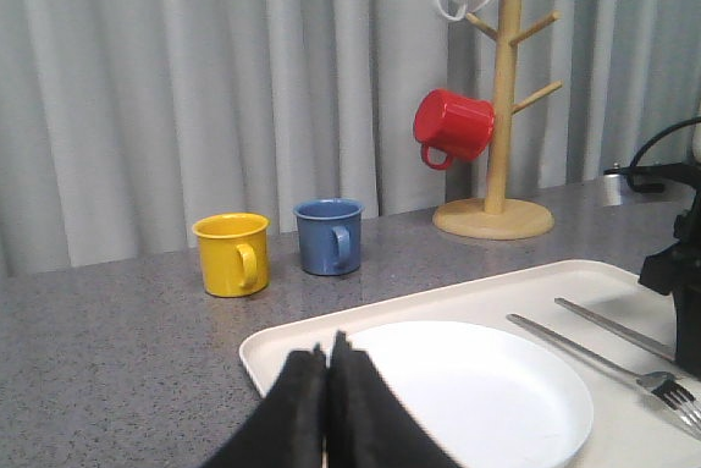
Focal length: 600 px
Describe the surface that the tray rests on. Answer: It is a dark grey, speckled surface.
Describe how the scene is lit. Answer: soft, even lighting
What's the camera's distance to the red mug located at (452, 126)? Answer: 0.690 m
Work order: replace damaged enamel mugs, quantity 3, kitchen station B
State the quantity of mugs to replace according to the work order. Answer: 3 mugs
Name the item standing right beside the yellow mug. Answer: a blue mug
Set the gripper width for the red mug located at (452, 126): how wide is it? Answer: 0.093 m
